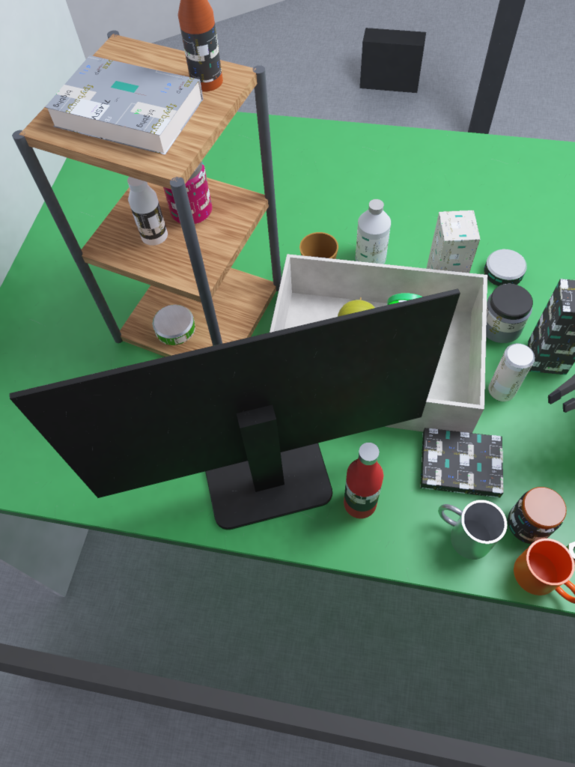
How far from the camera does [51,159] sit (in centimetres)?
158.0

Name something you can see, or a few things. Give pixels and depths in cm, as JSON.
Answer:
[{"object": "mug", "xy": [478, 525], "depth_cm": 112.6}, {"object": "can", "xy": [510, 371], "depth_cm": 115.4}]

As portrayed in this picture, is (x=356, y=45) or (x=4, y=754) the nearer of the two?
(x=4, y=754)

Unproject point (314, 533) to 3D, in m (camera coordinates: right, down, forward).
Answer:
(0.047, 0.267, 1.135)

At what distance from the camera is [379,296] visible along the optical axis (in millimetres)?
1358

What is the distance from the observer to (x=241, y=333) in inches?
52.50

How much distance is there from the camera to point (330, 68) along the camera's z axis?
329.1 centimetres

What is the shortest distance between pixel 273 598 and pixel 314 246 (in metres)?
1.15

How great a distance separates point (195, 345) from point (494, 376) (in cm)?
59.9

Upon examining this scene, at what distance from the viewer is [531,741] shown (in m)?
1.77

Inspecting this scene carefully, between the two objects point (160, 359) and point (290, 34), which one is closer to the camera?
point (160, 359)

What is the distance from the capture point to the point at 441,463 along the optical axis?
116.4cm

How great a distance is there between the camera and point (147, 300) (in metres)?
1.39

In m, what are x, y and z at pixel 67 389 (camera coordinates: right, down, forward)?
(-0.271, 0.007, 0.786)

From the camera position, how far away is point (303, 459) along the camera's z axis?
119.5 centimetres

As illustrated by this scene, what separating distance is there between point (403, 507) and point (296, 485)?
199mm

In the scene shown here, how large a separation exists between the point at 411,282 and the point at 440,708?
1265 mm

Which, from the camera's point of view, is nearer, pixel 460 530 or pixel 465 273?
pixel 460 530
